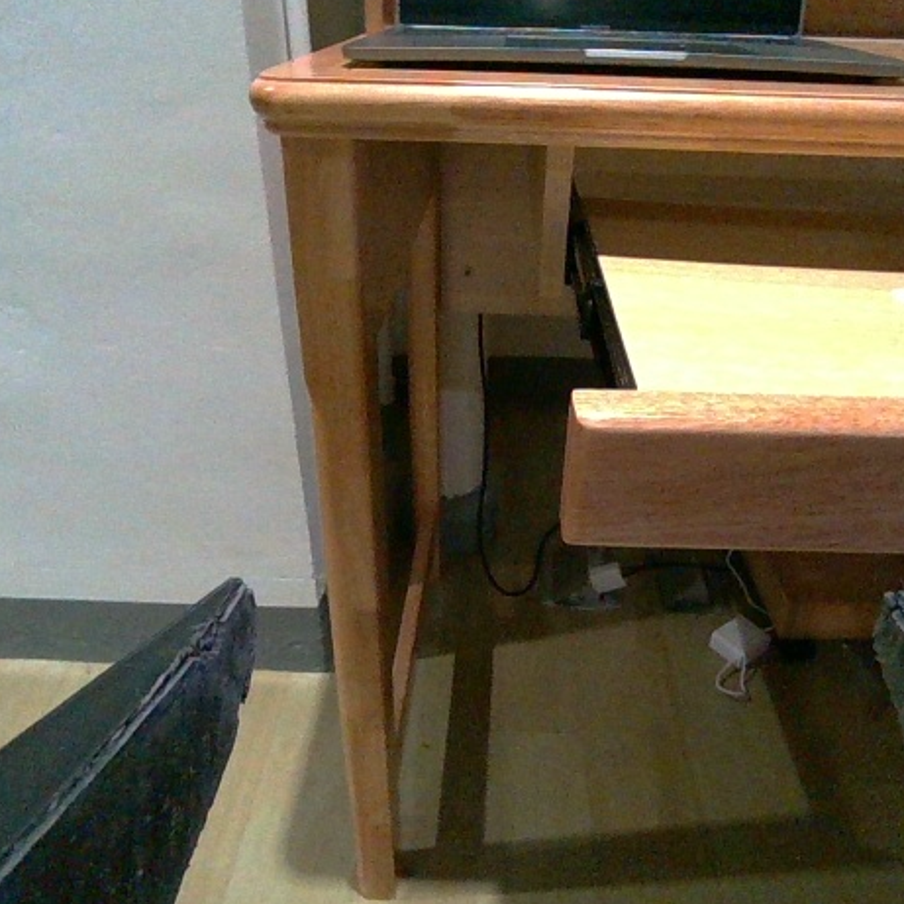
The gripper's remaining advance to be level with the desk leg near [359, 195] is 336 mm.
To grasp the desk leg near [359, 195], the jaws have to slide left.
